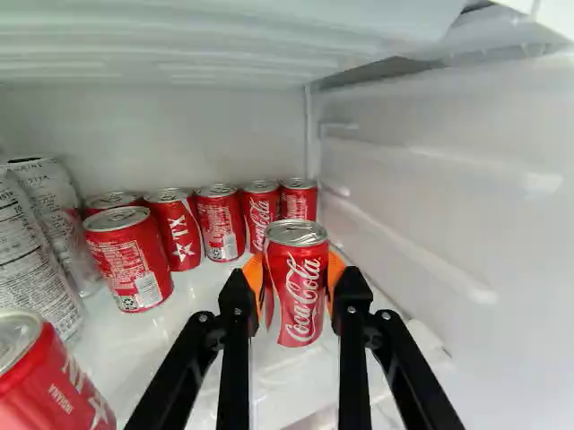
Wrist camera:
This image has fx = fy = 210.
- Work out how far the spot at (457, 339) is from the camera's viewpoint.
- Around 181 mm.
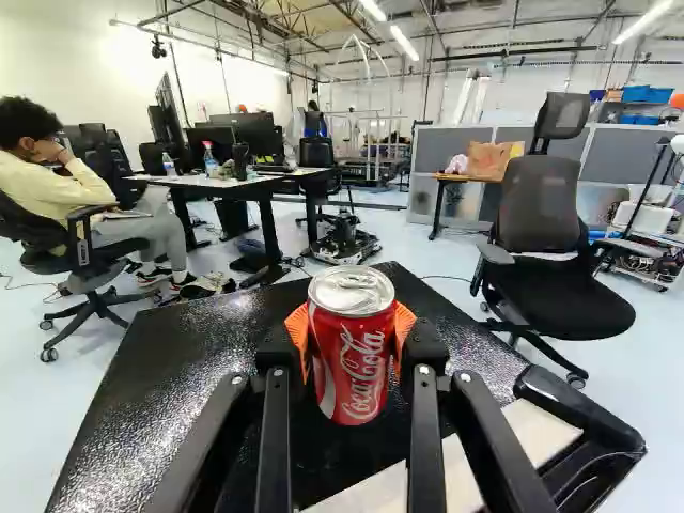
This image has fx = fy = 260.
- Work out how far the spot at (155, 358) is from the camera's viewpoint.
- Around 304 mm.
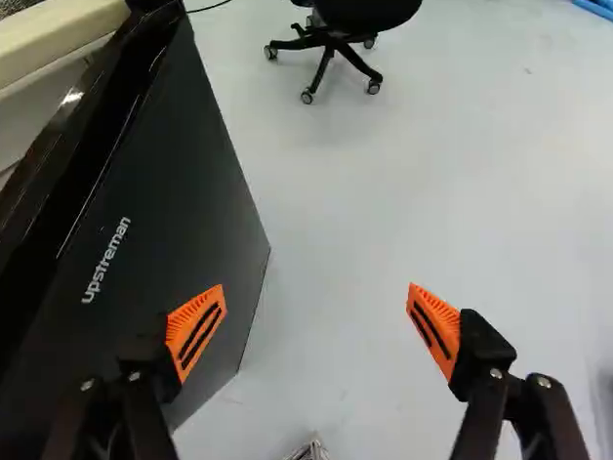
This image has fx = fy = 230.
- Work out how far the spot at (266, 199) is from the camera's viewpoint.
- Around 1060 mm.
